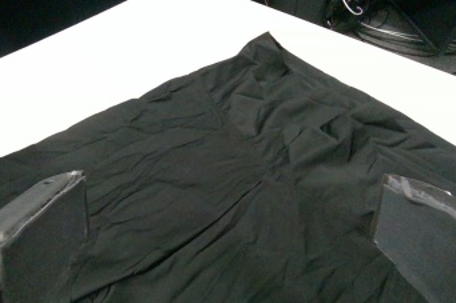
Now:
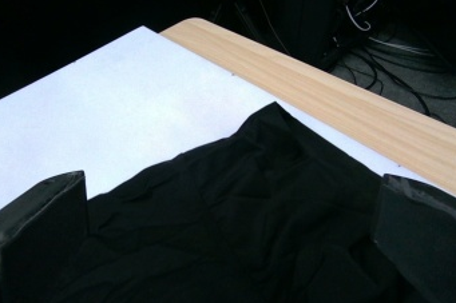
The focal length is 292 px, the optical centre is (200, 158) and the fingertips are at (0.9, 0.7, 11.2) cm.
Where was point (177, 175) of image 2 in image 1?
[192, 81]
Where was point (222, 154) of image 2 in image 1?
[227, 66]
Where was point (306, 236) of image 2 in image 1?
[290, 118]
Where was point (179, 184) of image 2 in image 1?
[194, 88]
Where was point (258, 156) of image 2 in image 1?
[255, 70]
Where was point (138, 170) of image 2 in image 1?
[160, 83]
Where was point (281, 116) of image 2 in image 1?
[273, 42]
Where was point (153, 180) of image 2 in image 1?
[173, 86]
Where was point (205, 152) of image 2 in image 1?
[213, 66]
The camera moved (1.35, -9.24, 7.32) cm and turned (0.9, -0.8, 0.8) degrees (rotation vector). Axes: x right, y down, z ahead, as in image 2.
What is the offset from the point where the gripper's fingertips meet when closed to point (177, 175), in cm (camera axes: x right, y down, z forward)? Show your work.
Same point in image 1: (192, 81)
Lens distortion: small
Without the rotation = (192, 81) rotated by (-0.9, 0.8, -0.8) degrees = (195, 86)
Shift in y = 86 - 175 = -89 px
Pixels from centre = 86 - 158 = -72 px
Depth = (focal length * move down - pixels from centre * move ahead) / shift = (292 * (-9.24) - (-72) * 7.32) / (-89) = (-2698.08 - (-527.04)) / (-89) = -2171.04 / (-89) = 24.4 cm
Right of the camera = (x - centre x) * depth / focal length = (177 - 200) * 24.4 / 292 = -1.9 cm
Down from the camera = (y - centre y) * depth / focal length = (175 - 158) * 24.4 / 292 = 1.4 cm
From the fingertips = (right, down, depth) - fingertips = (-1.9, 1.4, 24.4) - (0.9, 0.7, 11.2) = (-2.8, 0.7, 13.2) cm
Would closing now pinch that exact spot? no
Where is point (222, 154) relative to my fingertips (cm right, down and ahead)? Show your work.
Same point in image 1: (227, 66)
Lens distortion: small
Without the rotation = (227, 66) rotated by (-0.9, 0.8, -0.8) degrees = (230, 71)
Shift in y = 71 - 154 = -83 px
Pixels from centre = 71 - 158 = -87 px
Depth = (focal length * move down - pixels from centre * move ahead) / shift = (292 * (-9.24) - (-87) * 7.32) / (-83) = (-2698.08 - (-636.84)) / (-83) = -2061.24 / (-83) = 24.8 cm
Right of the camera = (x - centre x) * depth / focal length = (222 - 200) * 24.8 / 292 = 1.9 cm
Down from the camera = (y - centre y) * depth / focal length = (154 - 158) * 24.8 / 292 = -0.3 cm
From the fingertips = (right, down, depth) - fingertips = (1.9, -0.3, 24.8) - (0.9, 0.7, 11.2) = (1.0, -1.0, 13.6) cm
Would closing now pinch that exact spot? no
